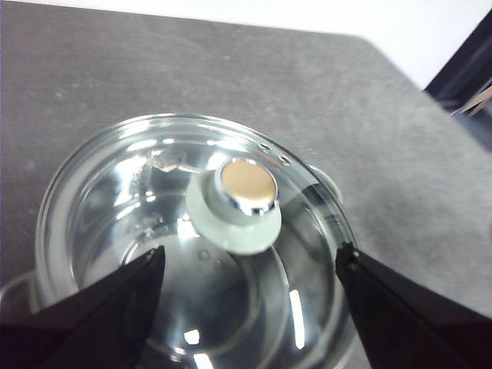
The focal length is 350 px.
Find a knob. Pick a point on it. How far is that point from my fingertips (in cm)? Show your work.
Where the fingertips would meet: pixel (251, 255), depth: about 13.3 cm
Knob: pixel (239, 201), depth: about 21.8 cm
Forward = object depth - fingertip depth = 21.8 - 13.3 = 8.5 cm
Right of the fingertips: about -0.8 cm
Down from the fingertips: about -1.6 cm
Total distance = sqrt(forward^2 + right^2 + down^2) = sqrt(8.5^2 + (-0.8)^2 + (-1.6)^2) = 8.7 cm
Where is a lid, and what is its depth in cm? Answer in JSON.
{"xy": [139, 200], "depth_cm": 31.9}
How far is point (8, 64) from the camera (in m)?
0.473
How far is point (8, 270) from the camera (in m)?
0.322
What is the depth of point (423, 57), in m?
1.253
